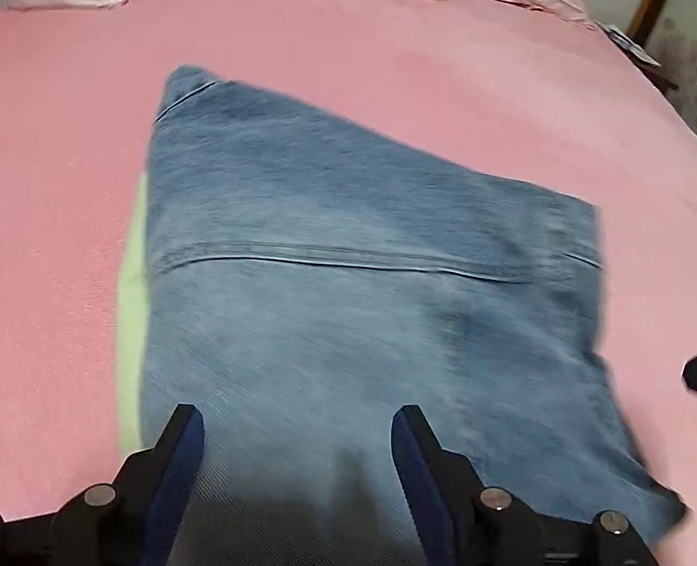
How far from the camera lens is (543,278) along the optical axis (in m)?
0.23

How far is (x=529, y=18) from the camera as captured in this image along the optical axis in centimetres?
93.5

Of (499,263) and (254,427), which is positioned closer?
(254,427)

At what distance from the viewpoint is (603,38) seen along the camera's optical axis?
1074 mm

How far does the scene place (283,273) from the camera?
193mm

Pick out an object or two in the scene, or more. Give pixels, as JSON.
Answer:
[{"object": "green garment", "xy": [133, 324]}]

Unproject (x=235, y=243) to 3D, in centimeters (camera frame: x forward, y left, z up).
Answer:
(19.5, 5.3, 1.9)

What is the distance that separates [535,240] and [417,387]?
119 mm

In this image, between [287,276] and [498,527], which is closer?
[498,527]

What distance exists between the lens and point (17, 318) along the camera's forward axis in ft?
0.81

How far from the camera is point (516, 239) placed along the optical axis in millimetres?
235

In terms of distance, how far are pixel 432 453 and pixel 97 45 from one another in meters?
0.71

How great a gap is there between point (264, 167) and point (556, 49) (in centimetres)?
97.0

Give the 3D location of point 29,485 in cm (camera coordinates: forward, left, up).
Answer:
(18.7, 19.6, -12.7)

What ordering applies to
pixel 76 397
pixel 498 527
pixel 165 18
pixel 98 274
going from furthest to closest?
pixel 165 18
pixel 98 274
pixel 76 397
pixel 498 527

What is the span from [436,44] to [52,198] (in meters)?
0.65

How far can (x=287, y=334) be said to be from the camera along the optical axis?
0.581ft

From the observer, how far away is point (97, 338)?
257 mm
